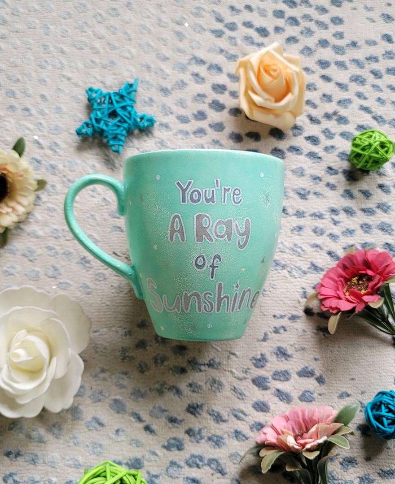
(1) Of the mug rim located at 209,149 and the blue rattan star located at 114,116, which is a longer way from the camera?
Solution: Depth comparison of the mug rim located at 209,149 and the blue rattan star located at 114,116: the farther is the blue rattan star.
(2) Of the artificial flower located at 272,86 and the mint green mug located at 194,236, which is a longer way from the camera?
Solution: Depth comparison of the artificial flower located at 272,86 and the mint green mug located at 194,236: the farther is the artificial flower.
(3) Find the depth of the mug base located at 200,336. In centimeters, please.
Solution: From where the picture was taken, the mug base located at 200,336 is about 43.8 centimeters away.
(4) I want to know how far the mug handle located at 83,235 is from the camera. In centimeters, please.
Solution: Relative to the camera, the mug handle located at 83,235 sits at a depth of 44.9 centimeters.
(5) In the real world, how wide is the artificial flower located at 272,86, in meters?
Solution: A grasp on the artificial flower located at 272,86 requires a jaw opening of about 0.044 meters.
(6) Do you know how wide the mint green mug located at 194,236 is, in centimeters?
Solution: The real width of the mint green mug located at 194,236 is roughly 10.7 centimeters.
